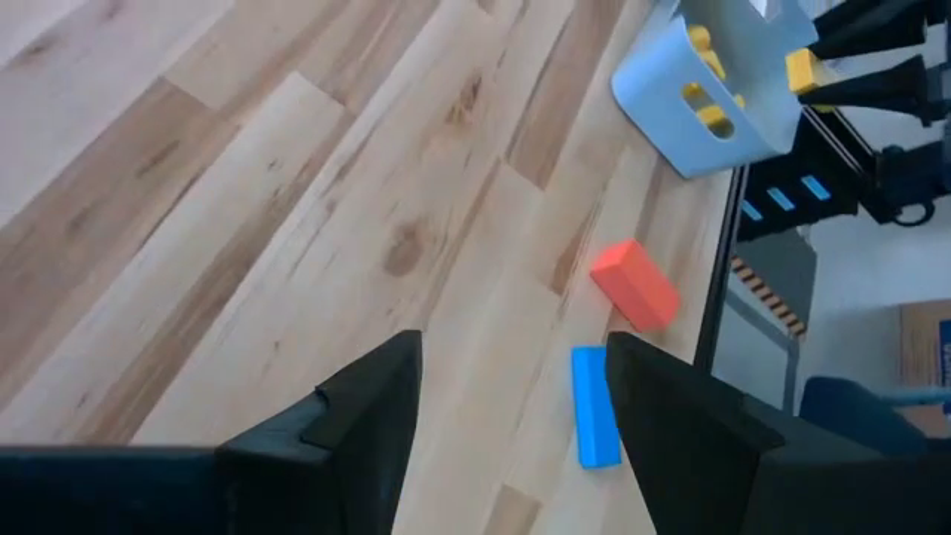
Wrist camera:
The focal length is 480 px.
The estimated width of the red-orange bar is 39 mm.
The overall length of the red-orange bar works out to 68 mm.
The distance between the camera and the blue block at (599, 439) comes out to 307 mm.
